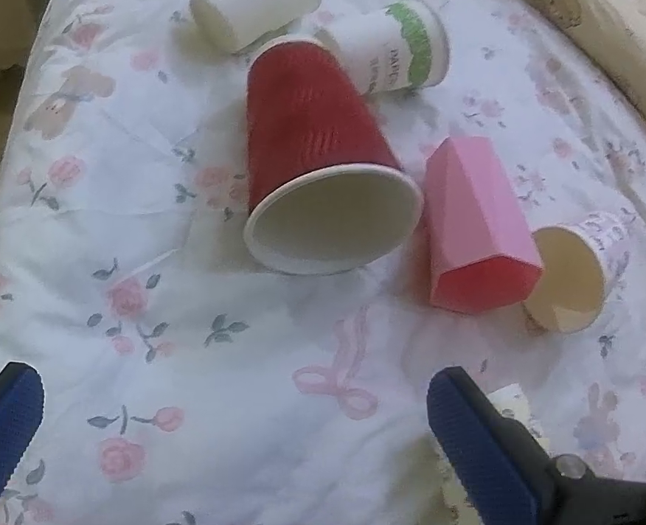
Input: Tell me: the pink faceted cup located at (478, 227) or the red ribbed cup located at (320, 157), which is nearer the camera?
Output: red ribbed cup
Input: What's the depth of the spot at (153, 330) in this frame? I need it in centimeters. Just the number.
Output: 22.2
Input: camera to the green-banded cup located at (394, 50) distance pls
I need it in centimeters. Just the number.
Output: 28.4
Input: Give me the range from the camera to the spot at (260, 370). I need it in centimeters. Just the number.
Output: 22.2
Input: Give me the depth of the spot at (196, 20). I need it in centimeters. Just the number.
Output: 29.2
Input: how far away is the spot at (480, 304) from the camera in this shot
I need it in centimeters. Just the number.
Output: 26.3
